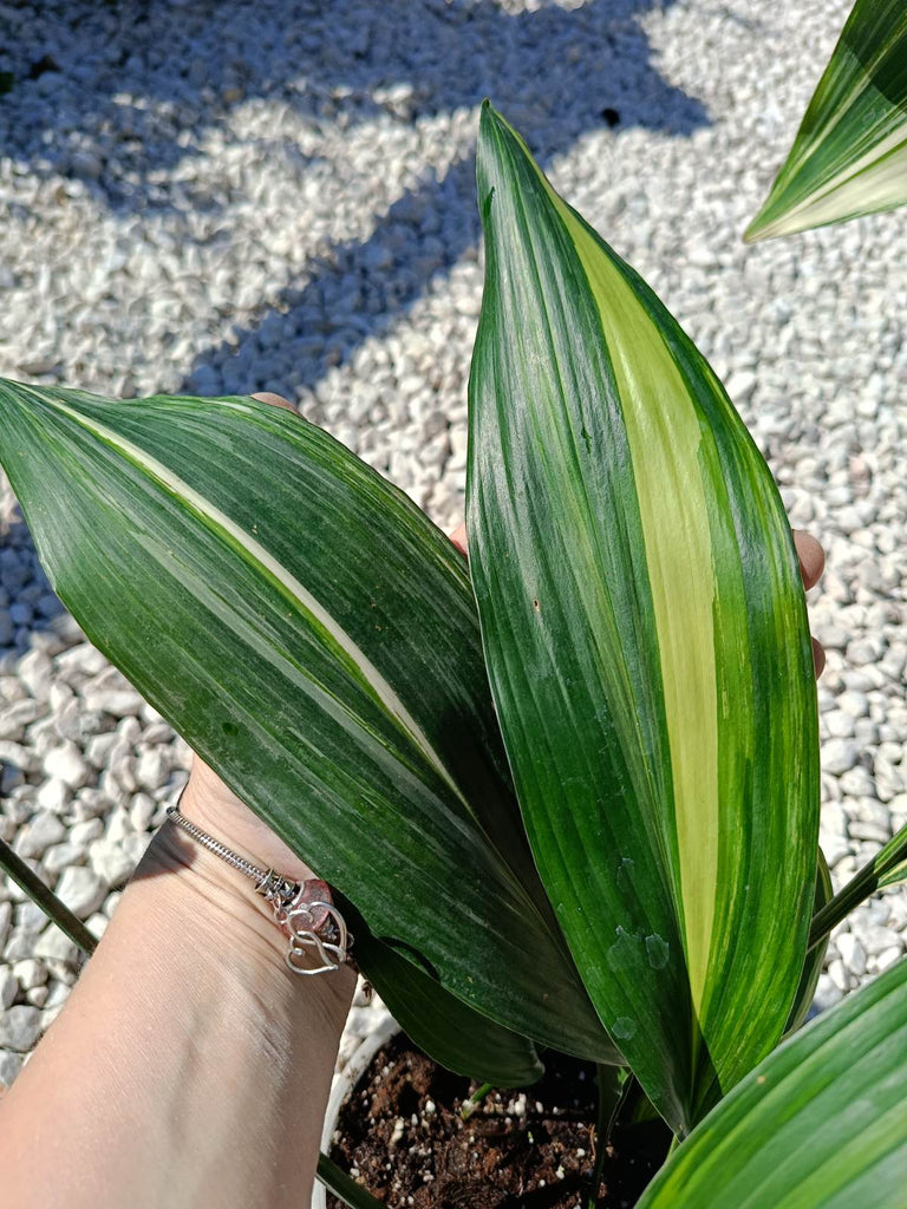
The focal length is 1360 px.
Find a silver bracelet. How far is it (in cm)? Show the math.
Location: (288, 906)
Edges: (169, 806), (348, 961)
Apparent span = sqrt((348 - 169)^2 + (961 - 806)^2) = 237 px
True span: about 6.0 cm
Distance from the camera = focal length * true span / apparent span = 1360 * 6.0 / 237 = 34.4 cm
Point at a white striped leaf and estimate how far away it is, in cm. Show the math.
Location: (641, 644)
Edges: (489, 106), (728, 1086)
Apparent span = sqrt((728 - 489)^2 + (1086 - 106)^2) = 1009 px
True span: about 22.7 cm
Distance from the camera = focal length * true span / apparent span = 1360 * 22.7 / 1009 = 30.6 cm
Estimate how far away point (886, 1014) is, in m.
0.247
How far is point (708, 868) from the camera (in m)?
0.305
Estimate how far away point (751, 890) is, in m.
0.303
